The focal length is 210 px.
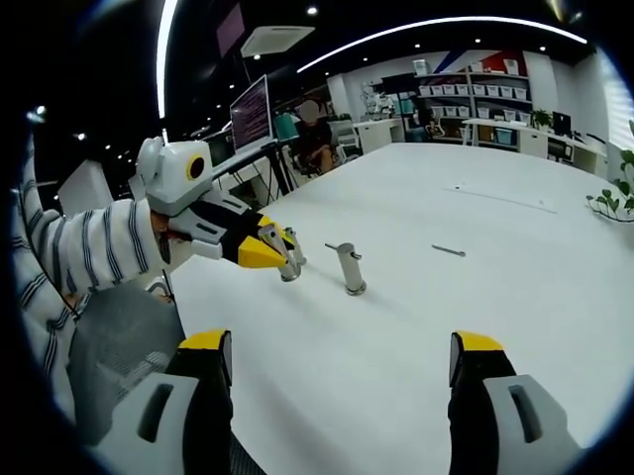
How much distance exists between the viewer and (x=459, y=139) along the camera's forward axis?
3752 mm

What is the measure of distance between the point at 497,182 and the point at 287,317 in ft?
1.88

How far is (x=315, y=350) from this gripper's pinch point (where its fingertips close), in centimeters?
9.0

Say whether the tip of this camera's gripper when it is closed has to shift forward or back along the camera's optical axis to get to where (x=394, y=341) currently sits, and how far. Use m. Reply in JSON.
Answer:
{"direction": "forward", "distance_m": 0.058}

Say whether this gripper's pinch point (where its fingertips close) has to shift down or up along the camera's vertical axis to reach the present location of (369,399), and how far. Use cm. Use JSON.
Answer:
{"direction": "down", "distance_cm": 7.3}

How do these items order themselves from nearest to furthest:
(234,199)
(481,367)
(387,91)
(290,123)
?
(481,367) → (234,199) → (290,123) → (387,91)

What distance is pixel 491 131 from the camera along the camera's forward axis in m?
2.96

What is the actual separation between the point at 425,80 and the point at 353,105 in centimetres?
232.1

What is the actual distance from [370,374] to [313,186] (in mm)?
595

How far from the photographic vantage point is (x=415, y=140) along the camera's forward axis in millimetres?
3294

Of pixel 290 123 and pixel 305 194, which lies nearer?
pixel 305 194

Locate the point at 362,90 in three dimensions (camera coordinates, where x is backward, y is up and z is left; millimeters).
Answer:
(-4871, 4389, -922)

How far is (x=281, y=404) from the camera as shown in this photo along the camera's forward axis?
15.1cm

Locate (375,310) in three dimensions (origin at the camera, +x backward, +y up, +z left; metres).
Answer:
(-0.223, -0.076, -0.051)

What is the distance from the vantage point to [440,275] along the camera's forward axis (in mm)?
236

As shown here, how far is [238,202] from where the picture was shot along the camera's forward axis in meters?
0.23

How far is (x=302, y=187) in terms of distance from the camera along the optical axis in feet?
2.26

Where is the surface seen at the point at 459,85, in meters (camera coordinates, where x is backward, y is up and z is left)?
(-3.031, 3.521, -2.892)

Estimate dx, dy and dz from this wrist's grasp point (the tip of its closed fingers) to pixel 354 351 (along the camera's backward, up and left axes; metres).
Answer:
(-0.062, -0.047, -0.020)

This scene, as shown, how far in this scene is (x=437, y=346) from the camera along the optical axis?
6.44 inches

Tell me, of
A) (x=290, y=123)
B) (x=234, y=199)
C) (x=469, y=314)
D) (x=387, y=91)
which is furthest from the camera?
(x=387, y=91)

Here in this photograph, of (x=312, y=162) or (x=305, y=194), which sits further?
(x=312, y=162)

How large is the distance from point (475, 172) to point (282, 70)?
1814 mm

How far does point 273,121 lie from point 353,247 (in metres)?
0.55

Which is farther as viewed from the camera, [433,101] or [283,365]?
[433,101]

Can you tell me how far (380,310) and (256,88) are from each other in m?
0.76

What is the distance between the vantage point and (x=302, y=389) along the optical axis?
0.533 ft
